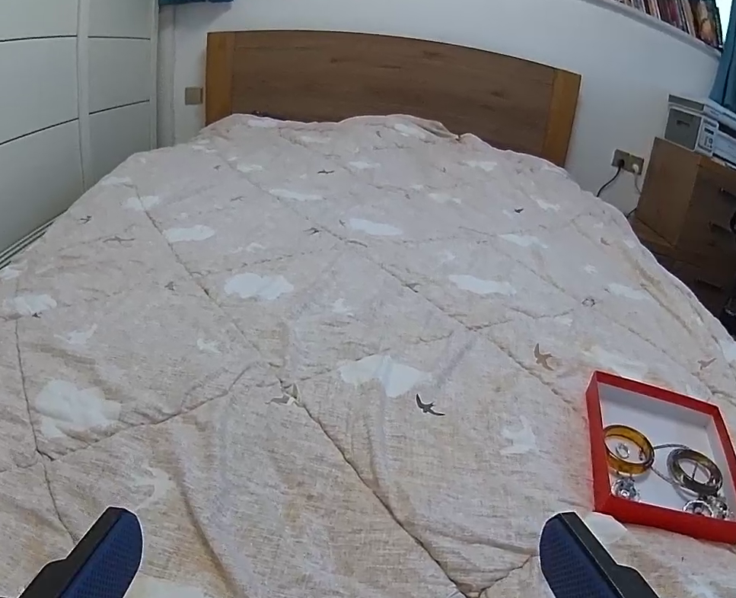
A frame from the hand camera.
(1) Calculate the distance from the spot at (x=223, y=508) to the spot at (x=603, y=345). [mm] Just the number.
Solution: 590
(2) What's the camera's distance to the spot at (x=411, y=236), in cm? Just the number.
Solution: 94.4
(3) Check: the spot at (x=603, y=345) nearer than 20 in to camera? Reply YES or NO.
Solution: NO
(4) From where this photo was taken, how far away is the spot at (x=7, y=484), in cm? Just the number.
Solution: 31.9
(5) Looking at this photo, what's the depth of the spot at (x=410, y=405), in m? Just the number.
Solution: 0.490
